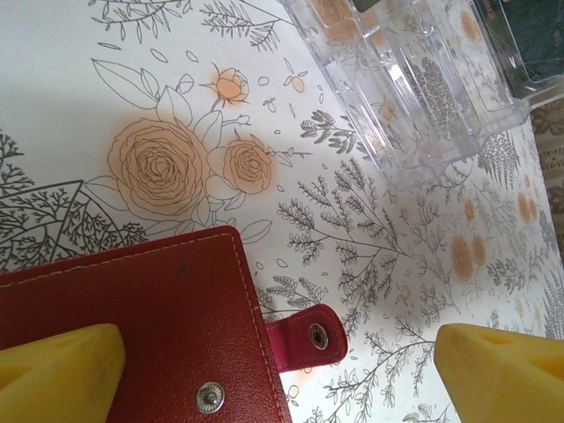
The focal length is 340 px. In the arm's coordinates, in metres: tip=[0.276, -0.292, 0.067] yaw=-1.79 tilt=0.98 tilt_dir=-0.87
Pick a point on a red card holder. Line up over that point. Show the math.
Red card holder: at (179, 297)
Going straight down, the gripper lands at: (227, 332)
Offset right in the picture ≈ -0.018 m
Offset up in the picture ≈ 0.011 m
Picture right, in the arm's axes = (cos(yaw), sin(yaw)) = (cos(-1.79), sin(-1.79)) = (-0.217, -0.976)
Picture up, in the arm's axes = (-sin(yaw), cos(yaw)) = (0.976, -0.217)
Move = offset right × picture right + offset up × picture up = -0.018 × (-0.217, -0.976) + 0.011 × (0.976, -0.217) = (0.015, 0.015) m
New position = tip + move = (0.276, -0.292) + (0.015, 0.015) = (0.291, -0.277) m
Length of the move = √(0.015² + 0.015²) = 0.021 m
Already lined up (within 0.02 m)? 0.021 ≥ 0.02, so no
